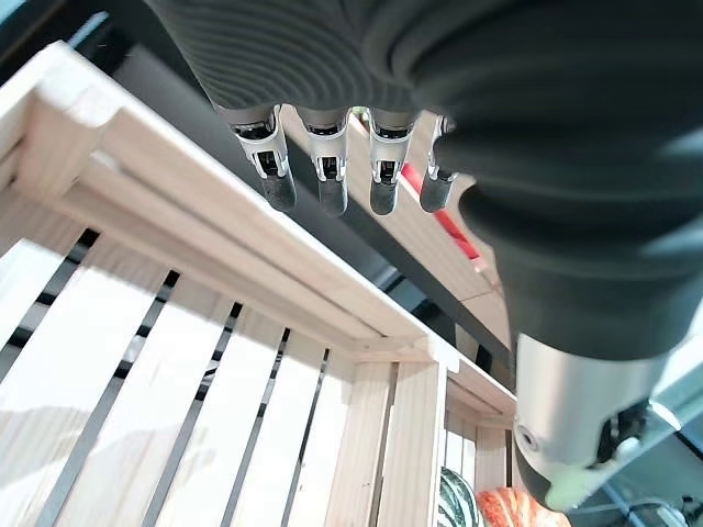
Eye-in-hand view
Operator: how far away is pixel (62,105) from the camera in this shot
[millimeters] Digits only.
Robot: 199
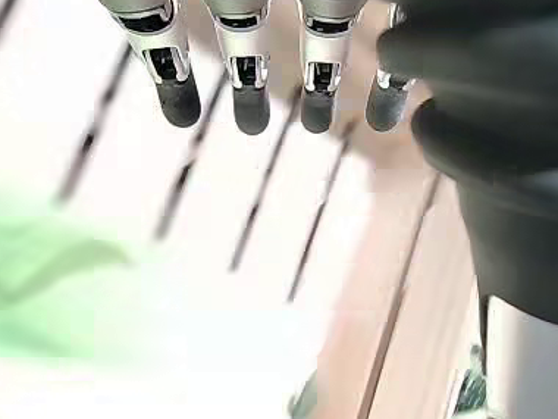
Operator: how far away is pixel (383,106) from the camera in this shot
[millimeters] Digits only.
Robot: 168
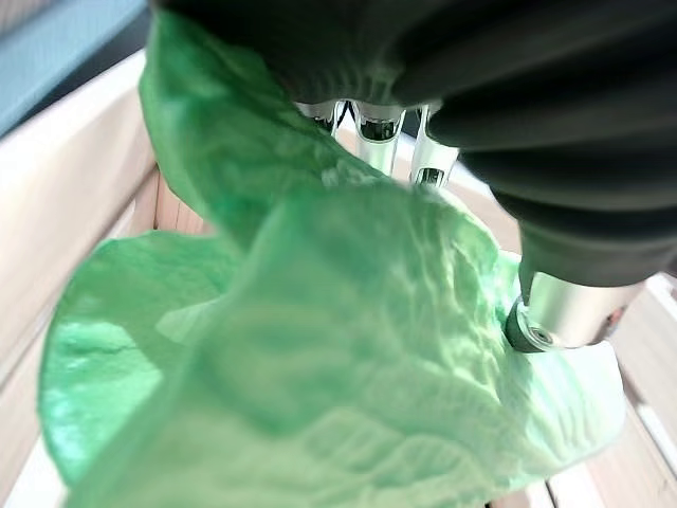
Operator: how far away is pixel (399,88) from the camera in this shot
[millimeters] Digits only.
Robot: 62
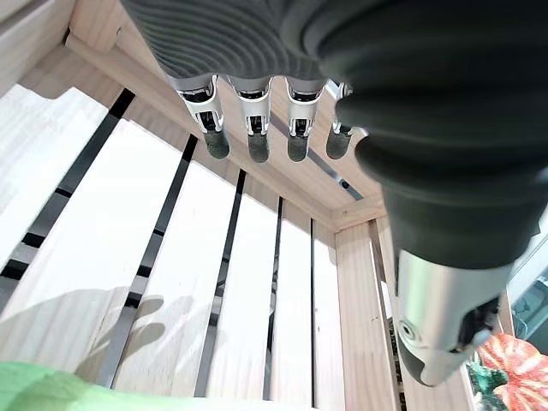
Operator: how far away is pixel (42,276) from the camera in this shot
[millimeters] Digits only.
Robot: 186
